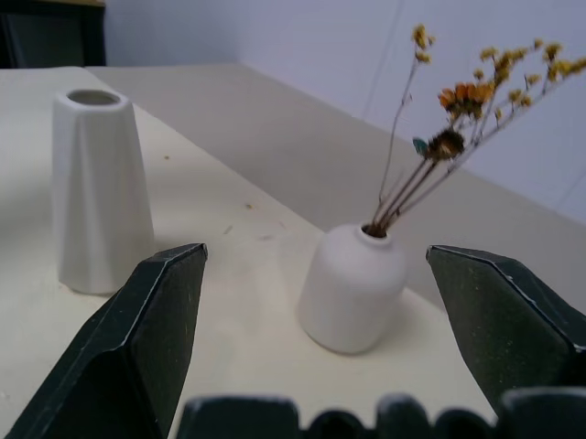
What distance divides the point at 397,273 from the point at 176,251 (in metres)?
0.200

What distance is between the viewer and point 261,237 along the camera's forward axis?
39.6cm

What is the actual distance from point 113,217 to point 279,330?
157 millimetres

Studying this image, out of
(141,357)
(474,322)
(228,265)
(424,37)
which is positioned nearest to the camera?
(141,357)

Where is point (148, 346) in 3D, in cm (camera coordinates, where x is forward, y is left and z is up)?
(6.4, 2.5, -2.3)

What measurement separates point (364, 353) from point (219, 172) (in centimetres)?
30.2

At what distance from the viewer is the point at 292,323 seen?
0.310 metres

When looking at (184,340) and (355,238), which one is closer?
(184,340)

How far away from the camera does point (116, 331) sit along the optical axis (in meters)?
0.060

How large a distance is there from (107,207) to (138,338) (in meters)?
0.209

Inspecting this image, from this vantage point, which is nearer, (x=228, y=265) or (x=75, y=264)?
(x=75, y=264)

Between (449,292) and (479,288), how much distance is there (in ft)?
0.047

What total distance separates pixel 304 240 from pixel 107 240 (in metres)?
0.214

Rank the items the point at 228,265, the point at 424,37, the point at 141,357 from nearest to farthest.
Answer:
1. the point at 141,357
2. the point at 424,37
3. the point at 228,265

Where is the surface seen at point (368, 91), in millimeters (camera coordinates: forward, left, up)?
(764, -168, 272)

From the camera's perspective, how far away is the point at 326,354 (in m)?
0.292

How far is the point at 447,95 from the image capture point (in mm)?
243

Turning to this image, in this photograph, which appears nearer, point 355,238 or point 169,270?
point 169,270

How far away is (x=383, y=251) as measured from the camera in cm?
25.7

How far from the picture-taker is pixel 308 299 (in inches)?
11.42

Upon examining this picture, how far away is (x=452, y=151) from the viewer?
22.2cm

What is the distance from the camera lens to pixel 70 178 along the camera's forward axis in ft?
0.753

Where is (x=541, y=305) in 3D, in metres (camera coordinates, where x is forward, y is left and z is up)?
(0.066, -0.046, -0.016)
